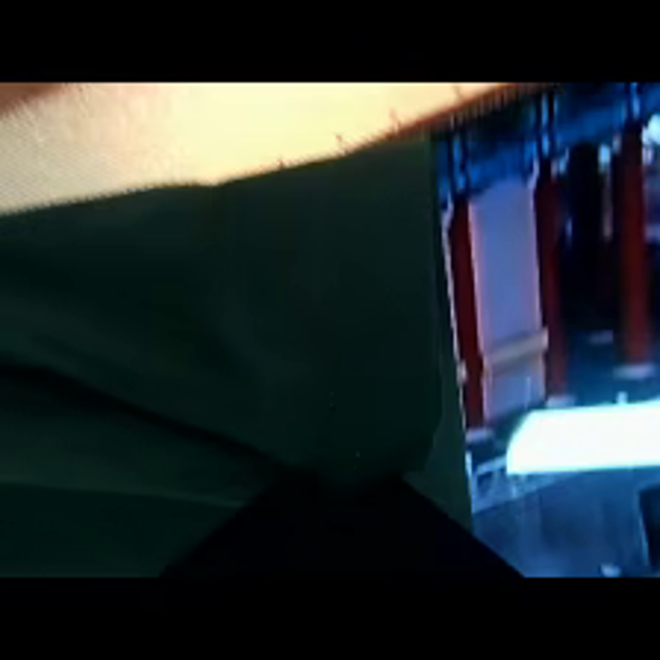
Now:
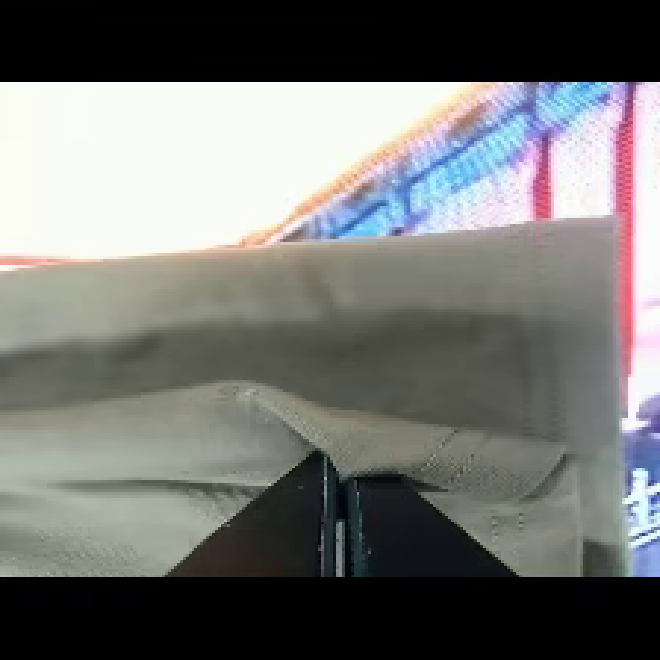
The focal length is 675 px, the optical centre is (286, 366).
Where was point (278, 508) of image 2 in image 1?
on the gripper
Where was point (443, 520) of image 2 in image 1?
on the gripper
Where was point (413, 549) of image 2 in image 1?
on the gripper
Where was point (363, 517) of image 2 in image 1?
on the gripper
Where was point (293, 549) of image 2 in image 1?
on the gripper
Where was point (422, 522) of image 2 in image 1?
on the gripper
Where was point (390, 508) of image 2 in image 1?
on the gripper
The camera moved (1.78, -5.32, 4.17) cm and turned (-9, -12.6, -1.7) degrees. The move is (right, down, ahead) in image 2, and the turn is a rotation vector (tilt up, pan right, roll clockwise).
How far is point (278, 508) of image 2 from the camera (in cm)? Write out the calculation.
In image 1: it moves with the camera, so can't triangulate
Depth: about 12.5 cm
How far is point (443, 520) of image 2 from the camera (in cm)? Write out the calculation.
In image 1: it moves with the camera, so can't triangulate
Depth: about 11.9 cm
